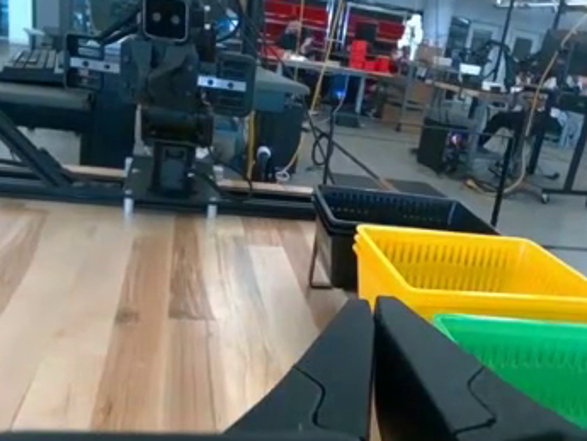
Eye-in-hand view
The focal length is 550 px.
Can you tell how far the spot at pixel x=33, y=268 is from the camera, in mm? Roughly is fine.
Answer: about 528 millimeters
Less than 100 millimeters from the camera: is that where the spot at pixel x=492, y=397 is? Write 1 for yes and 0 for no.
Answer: 1
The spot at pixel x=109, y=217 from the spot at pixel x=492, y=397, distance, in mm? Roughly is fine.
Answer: about 668 millimeters
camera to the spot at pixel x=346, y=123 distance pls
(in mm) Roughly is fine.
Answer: about 4503 millimeters
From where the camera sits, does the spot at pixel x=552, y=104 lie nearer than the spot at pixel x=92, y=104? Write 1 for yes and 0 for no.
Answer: 0
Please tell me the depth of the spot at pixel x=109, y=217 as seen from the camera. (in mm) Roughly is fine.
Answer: about 684 millimeters
